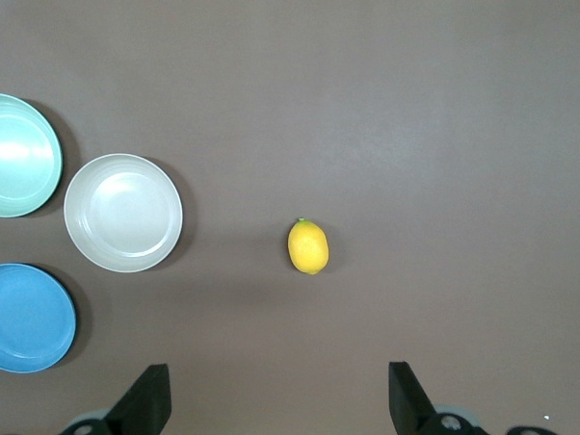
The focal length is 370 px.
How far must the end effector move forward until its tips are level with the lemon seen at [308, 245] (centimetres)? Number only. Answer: 41.7
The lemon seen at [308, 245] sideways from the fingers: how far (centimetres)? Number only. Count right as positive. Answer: 2.1
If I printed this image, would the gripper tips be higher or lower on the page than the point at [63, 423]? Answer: higher
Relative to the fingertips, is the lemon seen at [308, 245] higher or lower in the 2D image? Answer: higher
